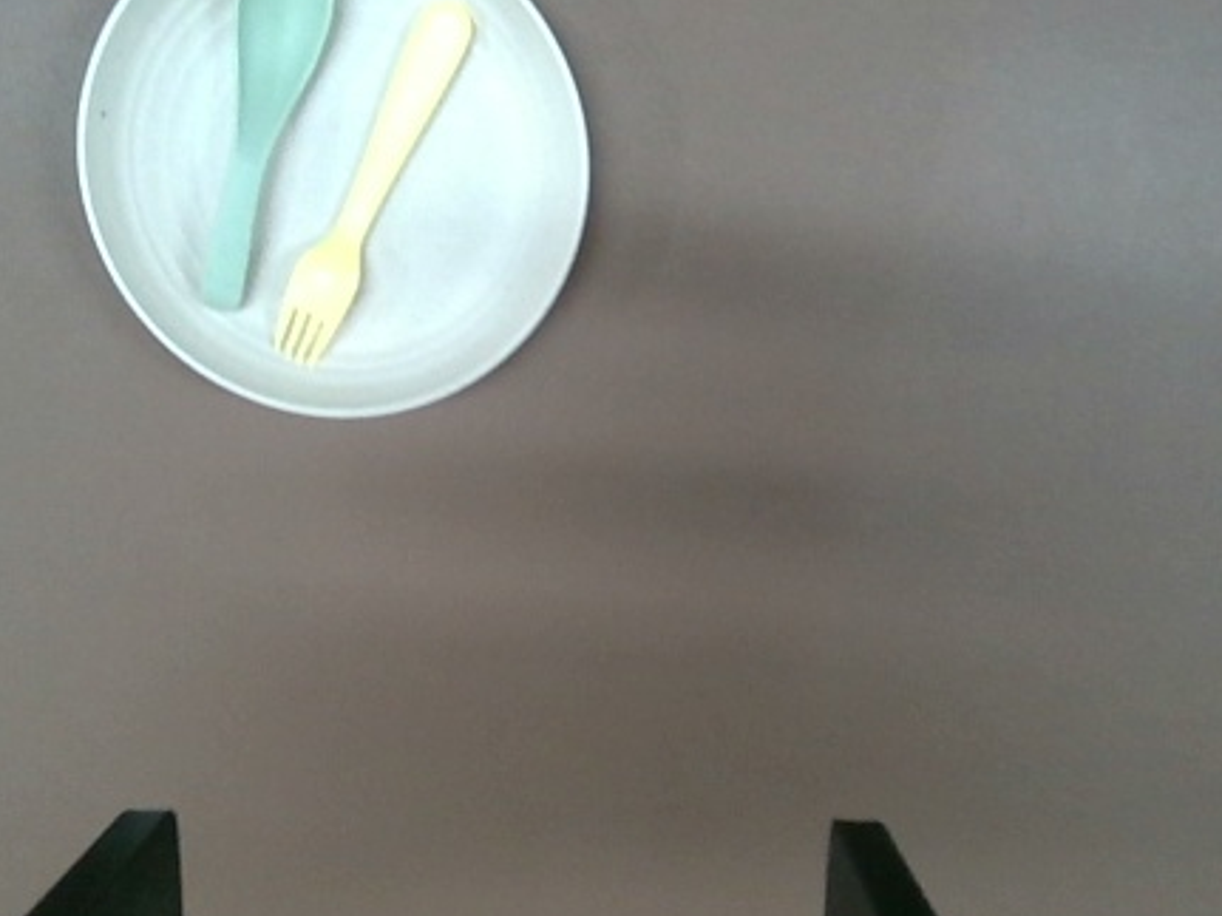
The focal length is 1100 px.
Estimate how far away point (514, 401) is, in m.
0.49
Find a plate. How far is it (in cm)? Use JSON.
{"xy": [474, 239], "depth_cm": 46.9}
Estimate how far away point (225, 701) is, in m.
0.52
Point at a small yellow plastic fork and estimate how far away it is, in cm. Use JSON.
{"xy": [324, 282], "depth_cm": 46.0}
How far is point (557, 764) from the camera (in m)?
0.54
